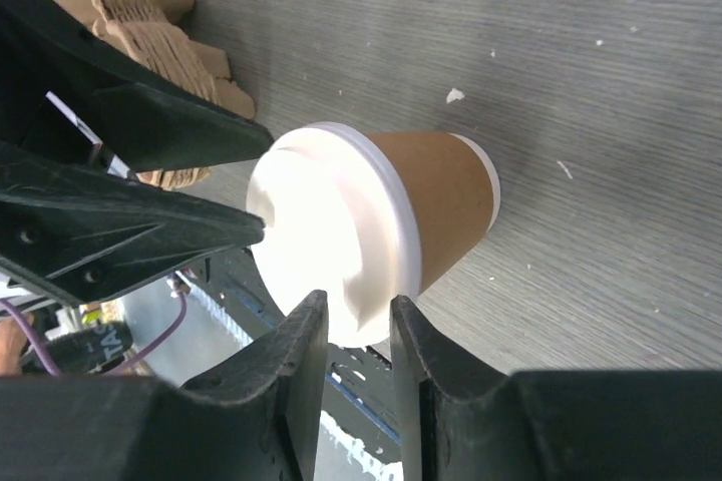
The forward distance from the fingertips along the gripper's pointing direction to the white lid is 2.3 centimetres.
